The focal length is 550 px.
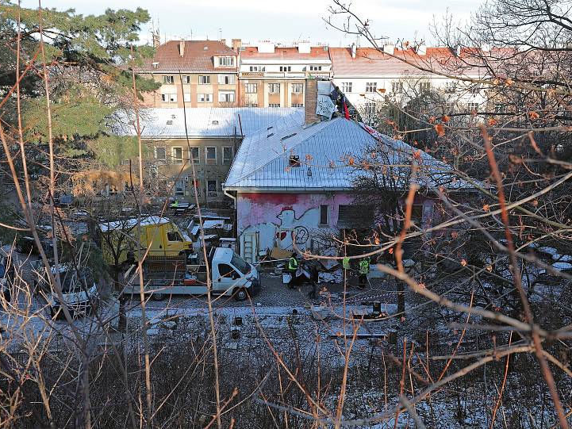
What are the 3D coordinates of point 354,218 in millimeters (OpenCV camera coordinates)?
(2444, 141, 19731)

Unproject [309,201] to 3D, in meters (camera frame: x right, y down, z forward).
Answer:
(0.93, -0.51, 22.26)

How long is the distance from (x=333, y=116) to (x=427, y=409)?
18.0 metres

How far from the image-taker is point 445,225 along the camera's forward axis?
13.6ft

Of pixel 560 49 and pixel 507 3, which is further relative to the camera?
pixel 507 3

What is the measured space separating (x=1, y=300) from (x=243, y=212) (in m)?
17.7

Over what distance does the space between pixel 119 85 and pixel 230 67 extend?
1655 inches

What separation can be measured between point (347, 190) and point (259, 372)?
1355 cm

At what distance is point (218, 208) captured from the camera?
34362 millimetres

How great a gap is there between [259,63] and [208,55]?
18.1 ft

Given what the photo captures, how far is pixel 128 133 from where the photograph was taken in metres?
18.2

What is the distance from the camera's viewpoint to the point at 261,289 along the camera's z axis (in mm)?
19898

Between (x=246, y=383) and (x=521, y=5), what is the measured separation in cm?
755

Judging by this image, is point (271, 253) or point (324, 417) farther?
point (271, 253)

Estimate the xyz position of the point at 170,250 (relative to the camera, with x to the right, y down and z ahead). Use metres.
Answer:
(-4.64, 1.46, 21.97)

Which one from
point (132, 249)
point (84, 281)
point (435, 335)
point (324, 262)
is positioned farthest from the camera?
point (324, 262)

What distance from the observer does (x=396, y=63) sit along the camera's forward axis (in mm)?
52461

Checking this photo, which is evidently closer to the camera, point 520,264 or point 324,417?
point 324,417

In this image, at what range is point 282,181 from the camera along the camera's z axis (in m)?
21.9

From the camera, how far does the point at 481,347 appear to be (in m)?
11.6

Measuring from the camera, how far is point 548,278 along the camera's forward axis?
12220mm

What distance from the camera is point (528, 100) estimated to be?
25.4ft

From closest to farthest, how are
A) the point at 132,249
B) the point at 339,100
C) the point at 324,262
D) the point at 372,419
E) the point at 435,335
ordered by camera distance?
the point at 372,419 → the point at 435,335 → the point at 132,249 → the point at 324,262 → the point at 339,100
